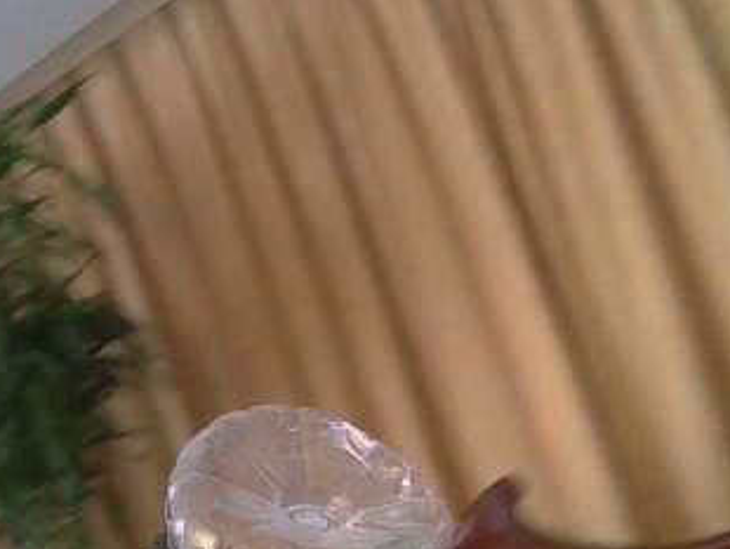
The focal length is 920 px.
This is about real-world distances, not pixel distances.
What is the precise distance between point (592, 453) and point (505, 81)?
0.883 m

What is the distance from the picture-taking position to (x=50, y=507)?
199.9cm

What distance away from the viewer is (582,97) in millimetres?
2172

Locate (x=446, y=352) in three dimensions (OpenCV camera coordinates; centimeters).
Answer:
(19.5, 19.4, 232.3)

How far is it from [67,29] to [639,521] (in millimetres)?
1874

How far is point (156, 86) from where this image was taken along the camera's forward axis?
8.666 ft

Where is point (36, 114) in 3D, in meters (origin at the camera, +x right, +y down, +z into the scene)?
(-0.765, -0.376, 2.099)

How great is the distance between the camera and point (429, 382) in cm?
234.2

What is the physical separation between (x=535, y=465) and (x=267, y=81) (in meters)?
1.207

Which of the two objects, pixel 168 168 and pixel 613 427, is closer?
pixel 613 427

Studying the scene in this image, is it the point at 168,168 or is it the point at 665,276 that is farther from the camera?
the point at 168,168

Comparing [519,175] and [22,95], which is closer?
[519,175]

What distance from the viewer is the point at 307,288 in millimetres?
2468

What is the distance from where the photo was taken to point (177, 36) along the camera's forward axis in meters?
2.605

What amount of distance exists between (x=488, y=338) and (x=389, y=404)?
31.1 centimetres

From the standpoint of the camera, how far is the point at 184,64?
8.535 feet

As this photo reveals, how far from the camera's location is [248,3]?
2513mm

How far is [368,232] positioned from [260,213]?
1.062ft

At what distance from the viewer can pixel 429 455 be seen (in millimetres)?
2303

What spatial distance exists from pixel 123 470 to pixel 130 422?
0.517 ft

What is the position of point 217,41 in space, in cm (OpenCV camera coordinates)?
(-40.9, -64.1, 255.5)
